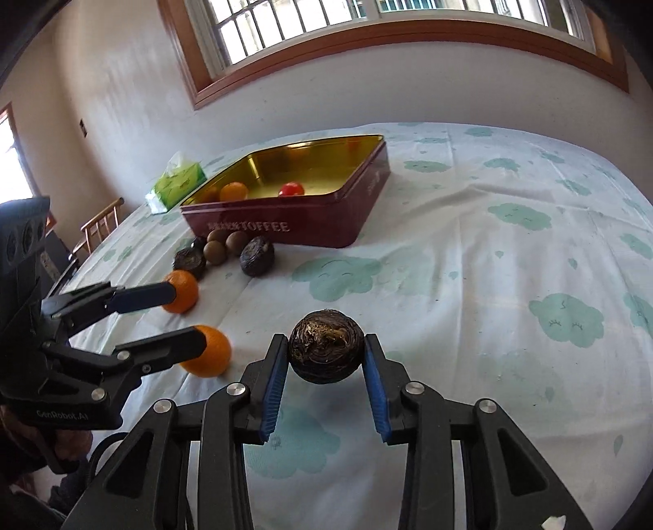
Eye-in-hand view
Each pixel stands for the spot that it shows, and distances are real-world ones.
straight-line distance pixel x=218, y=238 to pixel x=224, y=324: 10.9 centimeters.
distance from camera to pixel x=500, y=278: 14.8 centimeters.
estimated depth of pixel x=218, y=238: 25.1 centimeters.
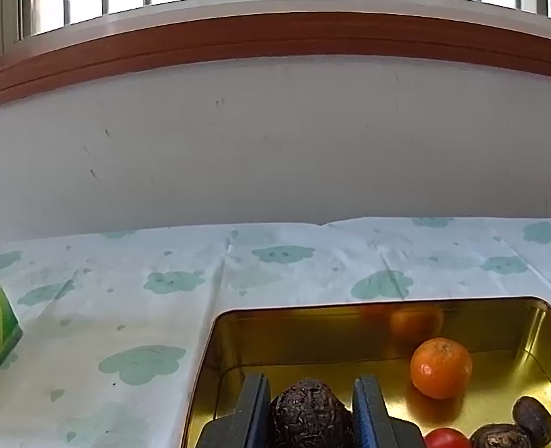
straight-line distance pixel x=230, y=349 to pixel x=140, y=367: 7.6 centimeters.
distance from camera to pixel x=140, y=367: 28.3 centimeters.
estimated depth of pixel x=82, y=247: 49.9 centimeters.
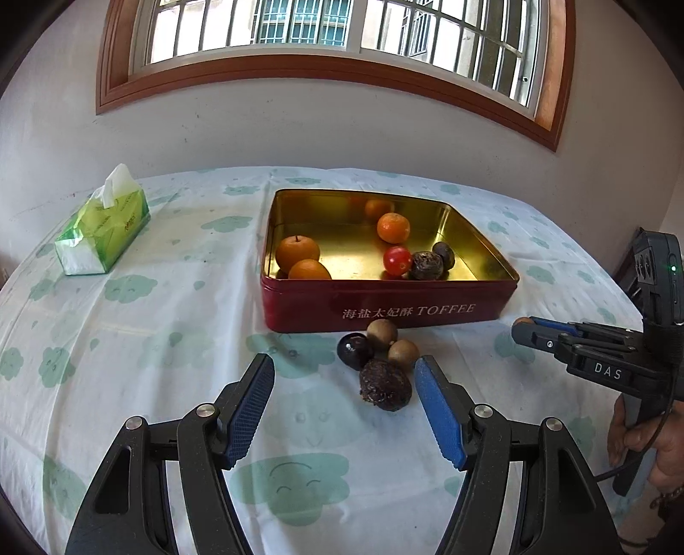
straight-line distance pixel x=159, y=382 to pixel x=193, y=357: 3.3 centimeters.
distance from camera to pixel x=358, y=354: 17.2 centimeters.
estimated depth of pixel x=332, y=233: 32.0 centimeters.
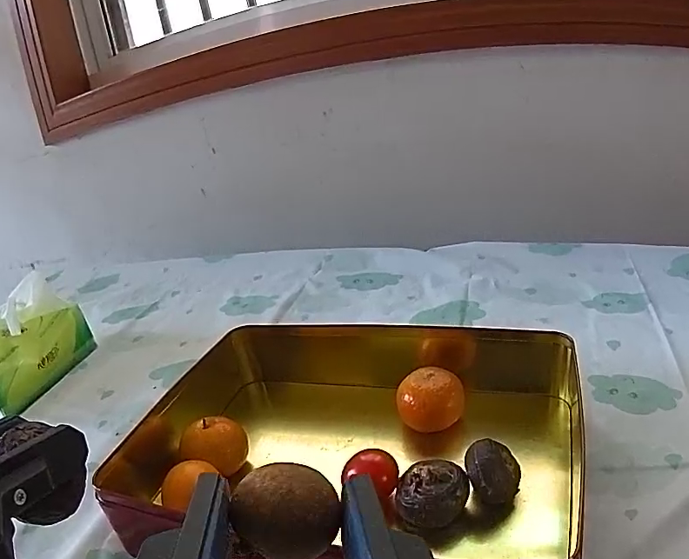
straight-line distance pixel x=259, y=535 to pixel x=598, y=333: 36.0 centimeters.
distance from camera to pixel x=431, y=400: 30.5 centimeters.
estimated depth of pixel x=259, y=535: 10.5 centimeters.
